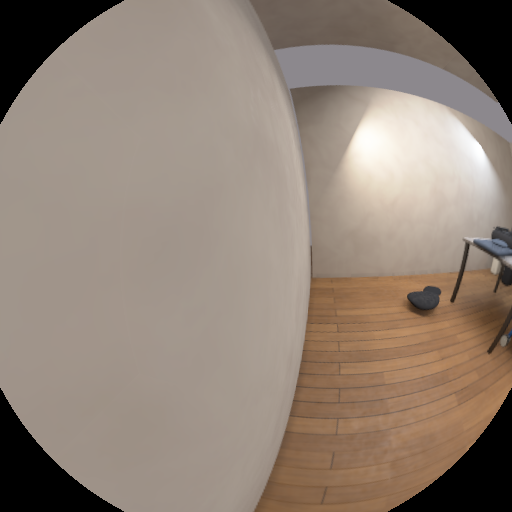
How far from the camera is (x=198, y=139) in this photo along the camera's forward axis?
0.308ft

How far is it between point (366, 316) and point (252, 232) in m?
1.68

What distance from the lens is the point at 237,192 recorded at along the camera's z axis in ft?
0.50

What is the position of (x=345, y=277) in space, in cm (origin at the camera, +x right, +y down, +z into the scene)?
(121.3, 29.1, 212.4)

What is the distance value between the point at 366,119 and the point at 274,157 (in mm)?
2194

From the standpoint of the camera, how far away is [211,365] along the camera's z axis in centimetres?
10.5

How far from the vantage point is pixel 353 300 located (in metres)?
1.63

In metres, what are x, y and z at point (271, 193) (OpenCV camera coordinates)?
(0.026, -0.104, 0.275)

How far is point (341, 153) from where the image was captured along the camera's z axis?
5.303 ft

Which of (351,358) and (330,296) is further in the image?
(330,296)

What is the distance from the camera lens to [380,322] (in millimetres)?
1221

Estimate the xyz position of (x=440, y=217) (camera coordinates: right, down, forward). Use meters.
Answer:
(2.518, -0.525, 1.350)

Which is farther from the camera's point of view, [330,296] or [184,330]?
[330,296]

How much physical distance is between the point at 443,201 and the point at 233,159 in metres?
2.87

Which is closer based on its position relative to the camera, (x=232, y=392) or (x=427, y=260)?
(x=232, y=392)

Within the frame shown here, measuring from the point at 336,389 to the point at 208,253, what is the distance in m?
1.21

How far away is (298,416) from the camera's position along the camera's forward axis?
671mm

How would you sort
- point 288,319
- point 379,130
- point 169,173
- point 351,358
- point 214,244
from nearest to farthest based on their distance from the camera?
1. point 169,173
2. point 214,244
3. point 288,319
4. point 351,358
5. point 379,130

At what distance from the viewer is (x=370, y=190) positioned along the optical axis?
1654 mm

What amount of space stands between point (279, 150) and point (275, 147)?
5.2cm

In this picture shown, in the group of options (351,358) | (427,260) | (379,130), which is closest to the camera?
(351,358)

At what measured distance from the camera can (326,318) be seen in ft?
4.83

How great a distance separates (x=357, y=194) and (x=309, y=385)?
1.99 meters
